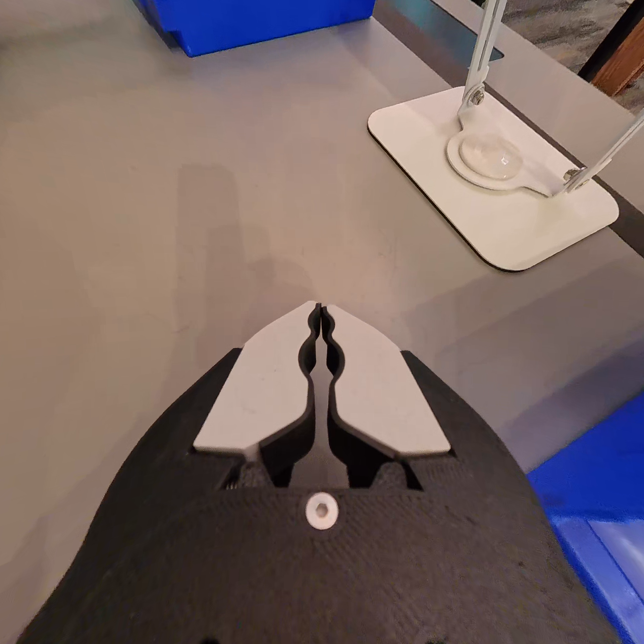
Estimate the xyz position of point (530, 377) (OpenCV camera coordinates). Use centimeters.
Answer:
(14.8, 3.9, 19.1)

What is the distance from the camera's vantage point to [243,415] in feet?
0.238

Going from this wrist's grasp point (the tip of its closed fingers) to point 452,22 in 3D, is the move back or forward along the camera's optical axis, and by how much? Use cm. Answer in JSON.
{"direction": "forward", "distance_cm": 24.6}

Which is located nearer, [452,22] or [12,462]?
[12,462]

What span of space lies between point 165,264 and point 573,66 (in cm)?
303.9

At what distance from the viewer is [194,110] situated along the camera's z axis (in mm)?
278

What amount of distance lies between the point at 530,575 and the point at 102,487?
0.194 m

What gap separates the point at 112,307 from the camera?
0.623ft

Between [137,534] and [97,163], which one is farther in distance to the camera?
[97,163]

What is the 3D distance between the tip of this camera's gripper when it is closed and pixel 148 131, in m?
0.270

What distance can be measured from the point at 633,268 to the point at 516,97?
0.245 meters

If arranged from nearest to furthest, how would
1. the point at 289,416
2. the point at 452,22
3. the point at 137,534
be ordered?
the point at 137,534 < the point at 289,416 < the point at 452,22

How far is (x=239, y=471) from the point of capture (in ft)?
0.198

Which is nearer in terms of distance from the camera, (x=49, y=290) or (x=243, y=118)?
(x=49, y=290)

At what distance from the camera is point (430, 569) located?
43 millimetres

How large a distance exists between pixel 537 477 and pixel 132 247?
1.022ft

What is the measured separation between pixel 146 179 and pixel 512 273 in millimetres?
325

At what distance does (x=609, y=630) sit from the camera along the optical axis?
41 mm

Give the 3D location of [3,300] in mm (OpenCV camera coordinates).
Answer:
(-219, -15, 186)

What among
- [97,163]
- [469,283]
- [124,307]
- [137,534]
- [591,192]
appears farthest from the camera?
[591,192]

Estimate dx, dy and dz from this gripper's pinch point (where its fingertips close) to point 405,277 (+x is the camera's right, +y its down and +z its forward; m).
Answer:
(0.066, -0.028, 0.072)

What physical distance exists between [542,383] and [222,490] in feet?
0.728

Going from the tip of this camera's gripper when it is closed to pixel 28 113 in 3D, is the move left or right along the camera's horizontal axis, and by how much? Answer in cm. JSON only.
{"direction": "left", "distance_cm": 28.1}

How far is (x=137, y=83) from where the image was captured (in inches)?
11.32

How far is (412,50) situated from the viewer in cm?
35.4

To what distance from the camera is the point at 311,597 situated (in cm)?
4.1

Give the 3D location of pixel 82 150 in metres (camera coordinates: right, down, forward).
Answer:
(-0.217, -0.155, 0.244)
